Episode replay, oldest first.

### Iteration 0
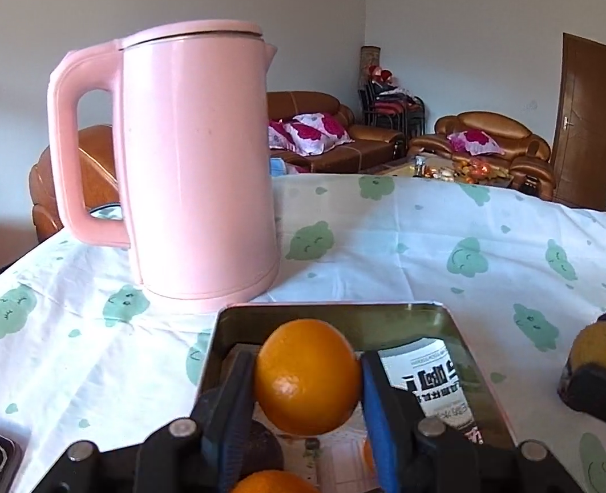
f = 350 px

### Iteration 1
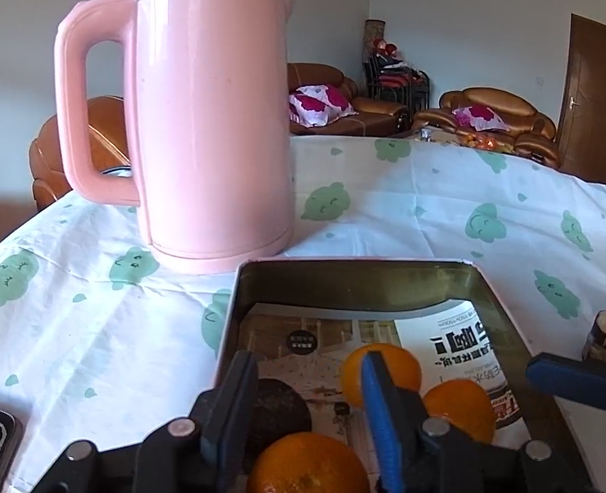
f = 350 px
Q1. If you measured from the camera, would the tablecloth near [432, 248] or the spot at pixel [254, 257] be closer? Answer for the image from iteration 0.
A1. The spot at pixel [254, 257], by the look of it.

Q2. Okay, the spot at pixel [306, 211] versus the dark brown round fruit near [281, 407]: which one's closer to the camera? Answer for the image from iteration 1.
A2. The closer one is the dark brown round fruit near [281, 407].

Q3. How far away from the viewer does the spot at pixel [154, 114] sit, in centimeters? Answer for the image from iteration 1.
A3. 21.7 cm.

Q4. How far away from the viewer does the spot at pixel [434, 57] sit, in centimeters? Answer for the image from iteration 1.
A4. Looks like 364.2 cm.

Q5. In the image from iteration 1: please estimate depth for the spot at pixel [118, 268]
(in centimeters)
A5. That's 26.6 cm.

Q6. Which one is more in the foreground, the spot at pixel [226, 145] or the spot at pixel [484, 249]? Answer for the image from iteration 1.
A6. The spot at pixel [226, 145] is in front.

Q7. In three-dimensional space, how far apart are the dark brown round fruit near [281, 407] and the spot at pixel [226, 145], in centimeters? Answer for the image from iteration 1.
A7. It's about 17.7 cm.

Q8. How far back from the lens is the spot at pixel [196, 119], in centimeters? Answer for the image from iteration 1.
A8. Estimated at 22.3 cm.

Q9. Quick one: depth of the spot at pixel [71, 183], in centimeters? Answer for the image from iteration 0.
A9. The spot at pixel [71, 183] sits about 22.4 cm away.

